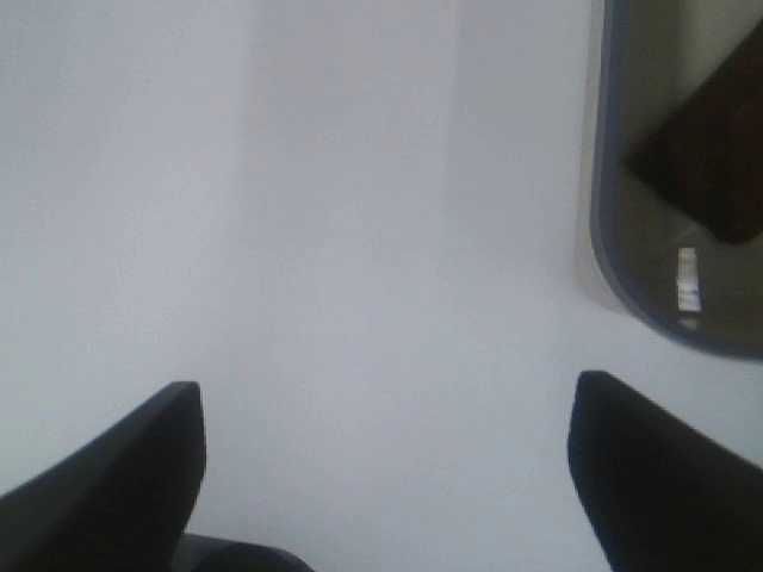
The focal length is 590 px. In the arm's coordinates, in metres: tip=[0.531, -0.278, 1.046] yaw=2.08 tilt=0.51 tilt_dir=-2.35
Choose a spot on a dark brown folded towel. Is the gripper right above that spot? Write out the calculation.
Dark brown folded towel: at (703, 167)
Going straight down, the gripper lands at: (436, 362)
Error right in the image ≈ 0.168 m
Error up in the image ≈ 0.124 m
Image right, in the arm's axes = (cos(yaw), sin(yaw)) = (cos(2.08), sin(2.08)) = (-0.487, 0.873)
Image up, in the arm's axes = (-sin(yaw), cos(yaw)) = (-0.873, -0.487)
Move = error right · image right + error up · image up = 0.168 · (-0.487, 0.873) + 0.124 · (-0.873, -0.487) = (-0.190, 0.086) m
Goal = tip + move = (0.531, -0.278) + (-0.190, 0.086) = (0.341, -0.192) m
Length of the move = √((-0.190)² + 0.086²) = 0.209 m
Lined up (within 0.02 m)? 0.209 ≥ 0.02, so no
